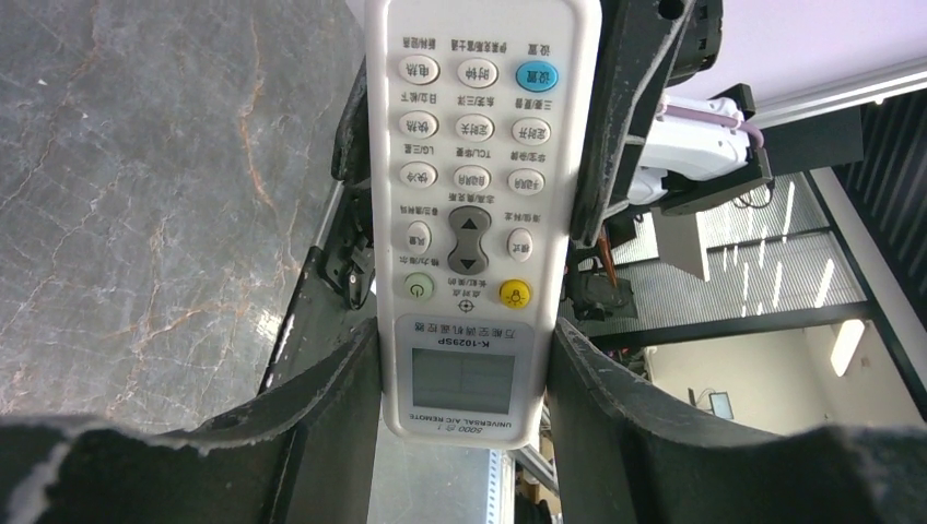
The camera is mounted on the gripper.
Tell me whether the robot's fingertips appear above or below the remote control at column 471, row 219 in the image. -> below
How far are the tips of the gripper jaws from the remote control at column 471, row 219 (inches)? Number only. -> 1.9
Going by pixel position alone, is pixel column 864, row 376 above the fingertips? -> no
